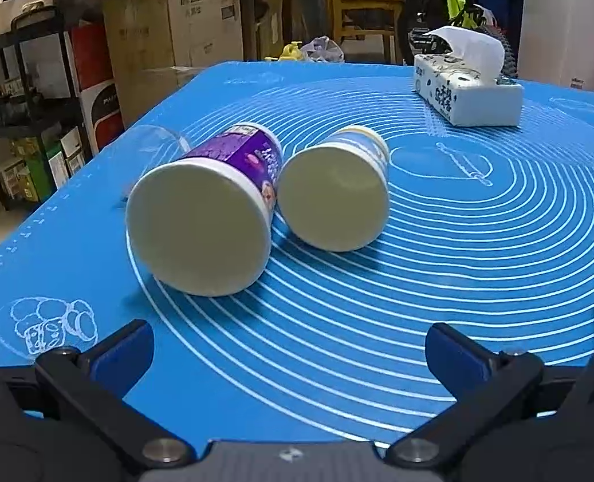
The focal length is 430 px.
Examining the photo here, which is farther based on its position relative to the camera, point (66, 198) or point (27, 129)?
point (27, 129)

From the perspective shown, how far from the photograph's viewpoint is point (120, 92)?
44.89 inches

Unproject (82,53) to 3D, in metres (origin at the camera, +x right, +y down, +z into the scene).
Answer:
(-0.611, -0.527, 1.020)

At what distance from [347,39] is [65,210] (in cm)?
213.8

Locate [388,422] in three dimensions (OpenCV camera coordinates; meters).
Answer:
(0.040, 0.080, 0.174)

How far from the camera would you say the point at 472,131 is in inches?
16.72

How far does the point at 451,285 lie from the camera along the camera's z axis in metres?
0.242

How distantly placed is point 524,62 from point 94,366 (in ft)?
7.120

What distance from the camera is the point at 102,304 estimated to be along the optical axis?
23.7 centimetres

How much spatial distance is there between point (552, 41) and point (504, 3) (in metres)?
0.692

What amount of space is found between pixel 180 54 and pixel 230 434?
1.076 meters

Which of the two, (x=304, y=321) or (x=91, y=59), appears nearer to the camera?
(x=304, y=321)

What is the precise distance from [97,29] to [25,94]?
30.0 centimetres

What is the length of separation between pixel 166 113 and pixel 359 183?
0.349m

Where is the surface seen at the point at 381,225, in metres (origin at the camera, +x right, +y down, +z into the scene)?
(0.051, -0.009, 0.252)

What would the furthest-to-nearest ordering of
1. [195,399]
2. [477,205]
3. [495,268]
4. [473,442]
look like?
[477,205] > [495,268] > [195,399] > [473,442]

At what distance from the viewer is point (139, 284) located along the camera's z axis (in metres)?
0.253

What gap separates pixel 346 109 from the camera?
481 mm

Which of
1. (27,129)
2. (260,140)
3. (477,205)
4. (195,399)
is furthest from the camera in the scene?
(27,129)

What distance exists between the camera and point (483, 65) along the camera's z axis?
1.356 ft

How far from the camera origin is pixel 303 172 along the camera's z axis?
0.828 feet

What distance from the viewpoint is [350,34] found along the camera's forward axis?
6.740 feet
